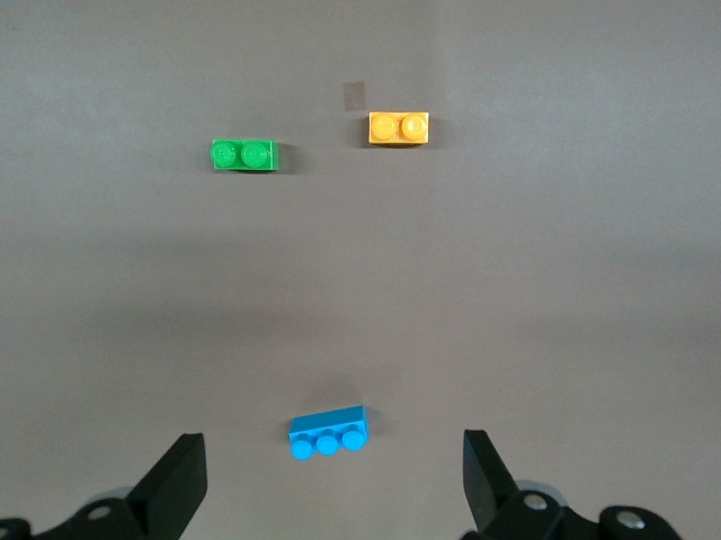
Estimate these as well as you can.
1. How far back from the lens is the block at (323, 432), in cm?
54.1
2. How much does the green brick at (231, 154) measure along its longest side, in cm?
6.8
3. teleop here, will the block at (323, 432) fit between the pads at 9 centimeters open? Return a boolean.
true
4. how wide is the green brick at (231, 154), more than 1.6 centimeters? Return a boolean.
true
